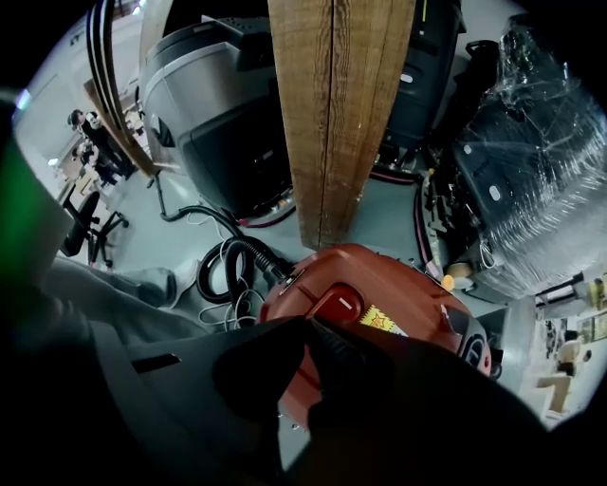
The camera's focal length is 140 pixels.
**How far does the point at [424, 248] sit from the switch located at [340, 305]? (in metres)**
Around 0.655 m.

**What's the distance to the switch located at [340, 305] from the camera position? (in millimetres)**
That's 123 mm.

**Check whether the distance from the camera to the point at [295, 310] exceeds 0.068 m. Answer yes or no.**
yes

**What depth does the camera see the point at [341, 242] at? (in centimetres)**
Depth: 45.1 cm.

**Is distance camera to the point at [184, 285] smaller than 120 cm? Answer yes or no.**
yes

